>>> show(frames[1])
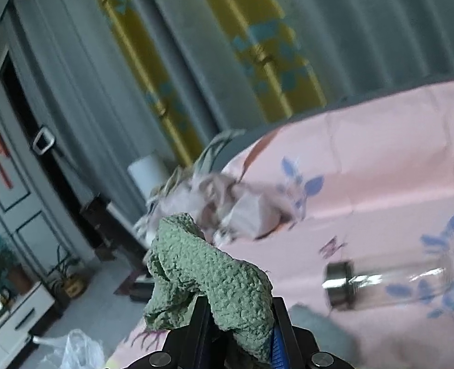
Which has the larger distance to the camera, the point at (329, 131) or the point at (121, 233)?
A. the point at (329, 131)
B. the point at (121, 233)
B. the point at (121, 233)
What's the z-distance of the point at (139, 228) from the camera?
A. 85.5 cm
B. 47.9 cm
A. 85.5 cm
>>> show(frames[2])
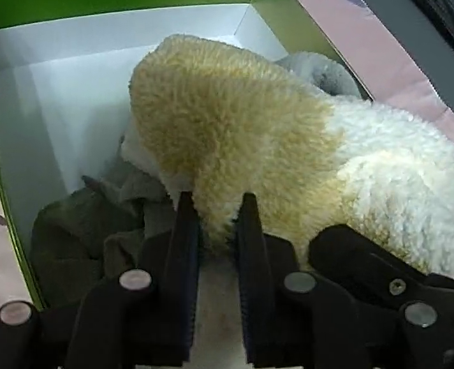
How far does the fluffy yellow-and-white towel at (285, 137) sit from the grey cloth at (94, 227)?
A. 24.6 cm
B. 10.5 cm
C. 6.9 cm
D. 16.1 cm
B. 10.5 cm
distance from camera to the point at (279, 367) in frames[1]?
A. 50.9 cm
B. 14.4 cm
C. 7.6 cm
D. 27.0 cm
C. 7.6 cm
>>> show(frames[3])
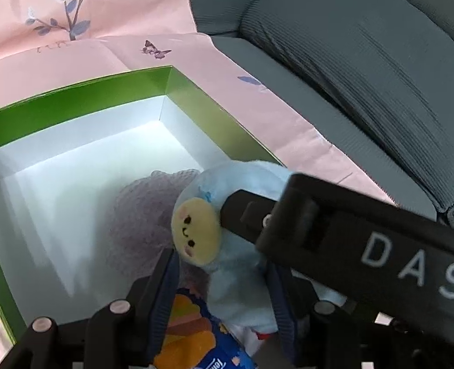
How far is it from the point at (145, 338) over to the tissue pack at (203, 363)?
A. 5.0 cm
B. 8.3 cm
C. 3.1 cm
B. 8.3 cm
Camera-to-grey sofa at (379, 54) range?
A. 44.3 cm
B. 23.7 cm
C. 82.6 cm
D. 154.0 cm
A. 44.3 cm
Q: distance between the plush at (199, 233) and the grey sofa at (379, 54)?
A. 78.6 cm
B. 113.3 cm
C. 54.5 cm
C. 54.5 cm
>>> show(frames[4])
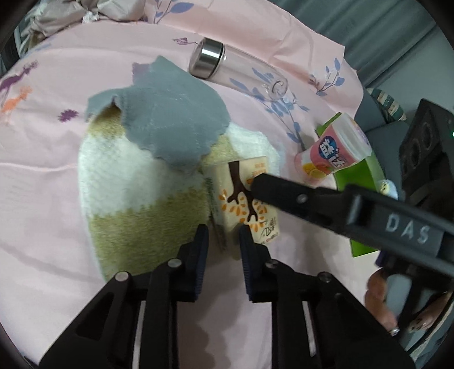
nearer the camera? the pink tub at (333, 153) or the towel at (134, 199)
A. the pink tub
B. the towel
B. the towel
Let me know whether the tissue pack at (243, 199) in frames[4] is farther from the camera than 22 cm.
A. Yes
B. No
B. No
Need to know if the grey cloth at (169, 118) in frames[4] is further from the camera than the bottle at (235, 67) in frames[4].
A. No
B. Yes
A. No
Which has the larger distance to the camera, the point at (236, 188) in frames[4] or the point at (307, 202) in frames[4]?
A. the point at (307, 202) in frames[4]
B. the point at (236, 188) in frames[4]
B. the point at (236, 188) in frames[4]
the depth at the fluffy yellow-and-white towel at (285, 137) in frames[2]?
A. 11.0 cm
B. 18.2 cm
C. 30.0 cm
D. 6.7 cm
A. 11.0 cm
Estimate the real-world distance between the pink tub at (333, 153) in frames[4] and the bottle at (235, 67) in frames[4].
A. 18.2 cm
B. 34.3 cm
A. 18.2 cm
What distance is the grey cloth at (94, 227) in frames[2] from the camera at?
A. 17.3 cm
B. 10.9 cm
A. 17.3 cm
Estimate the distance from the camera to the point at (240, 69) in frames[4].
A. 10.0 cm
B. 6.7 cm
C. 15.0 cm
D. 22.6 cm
D. 22.6 cm
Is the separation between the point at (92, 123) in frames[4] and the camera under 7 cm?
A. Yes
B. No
B. No
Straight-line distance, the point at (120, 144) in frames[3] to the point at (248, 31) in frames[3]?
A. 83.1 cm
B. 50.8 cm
B. 50.8 cm
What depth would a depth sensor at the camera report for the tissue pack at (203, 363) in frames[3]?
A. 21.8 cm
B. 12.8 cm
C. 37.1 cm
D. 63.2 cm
B. 12.8 cm
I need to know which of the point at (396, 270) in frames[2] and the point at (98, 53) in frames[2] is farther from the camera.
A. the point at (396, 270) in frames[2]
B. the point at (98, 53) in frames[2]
B. the point at (98, 53) in frames[2]
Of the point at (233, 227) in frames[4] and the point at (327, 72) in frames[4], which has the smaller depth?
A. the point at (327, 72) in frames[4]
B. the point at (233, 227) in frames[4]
B. the point at (233, 227) in frames[4]
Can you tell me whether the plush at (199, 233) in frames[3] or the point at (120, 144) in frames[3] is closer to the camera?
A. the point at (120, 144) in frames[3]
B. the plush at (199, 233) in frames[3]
B. the plush at (199, 233) in frames[3]
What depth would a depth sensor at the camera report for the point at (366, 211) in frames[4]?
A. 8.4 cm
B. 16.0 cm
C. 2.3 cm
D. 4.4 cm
D. 4.4 cm
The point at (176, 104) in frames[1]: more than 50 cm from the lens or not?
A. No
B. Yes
B. Yes
